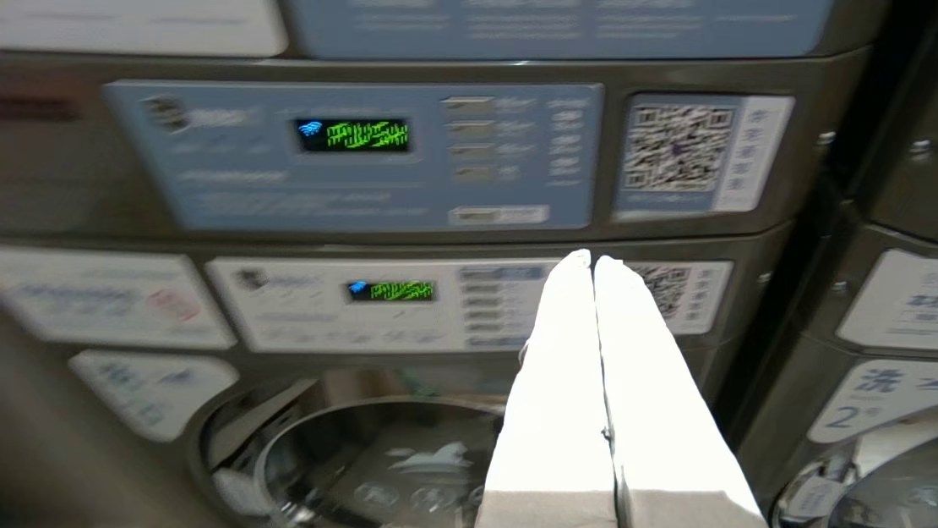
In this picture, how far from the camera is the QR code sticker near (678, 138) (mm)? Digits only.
358

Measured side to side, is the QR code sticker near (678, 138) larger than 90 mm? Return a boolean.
false

